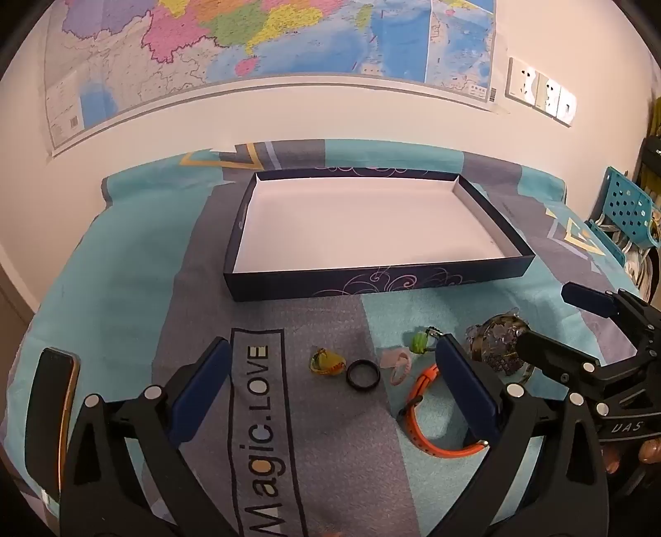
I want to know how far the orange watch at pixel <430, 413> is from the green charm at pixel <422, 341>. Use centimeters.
about 5.2 centimeters
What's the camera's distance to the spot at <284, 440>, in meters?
about 0.122 meters
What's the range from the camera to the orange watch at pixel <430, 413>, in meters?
about 0.135 meters
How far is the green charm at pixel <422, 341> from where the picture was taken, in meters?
about 0.166 meters
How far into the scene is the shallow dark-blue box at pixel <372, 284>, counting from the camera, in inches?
about 7.8 inches
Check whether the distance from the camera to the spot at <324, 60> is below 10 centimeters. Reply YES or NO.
NO
